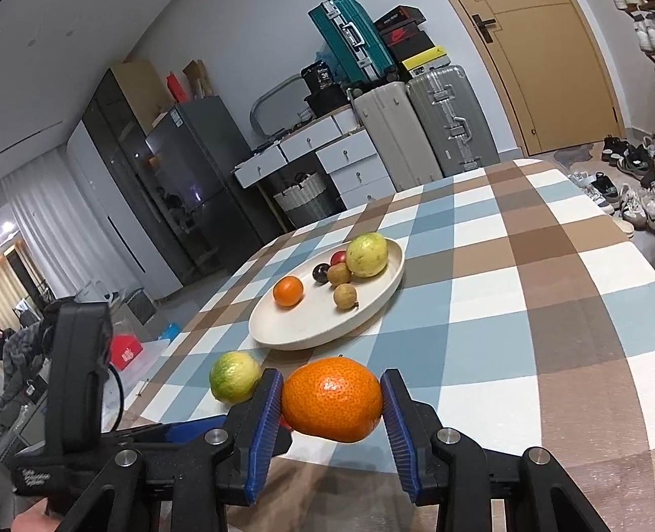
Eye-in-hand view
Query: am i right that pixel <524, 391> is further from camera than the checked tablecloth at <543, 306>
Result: no
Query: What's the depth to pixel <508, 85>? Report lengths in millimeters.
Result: Around 1587 millimeters.
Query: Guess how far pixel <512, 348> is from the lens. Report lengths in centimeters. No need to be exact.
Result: Roughly 18 centimeters.
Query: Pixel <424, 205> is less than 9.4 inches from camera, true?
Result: no
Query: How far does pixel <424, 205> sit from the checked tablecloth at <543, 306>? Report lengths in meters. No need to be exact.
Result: approx 0.34 meters
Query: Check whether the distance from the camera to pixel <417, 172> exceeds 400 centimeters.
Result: no
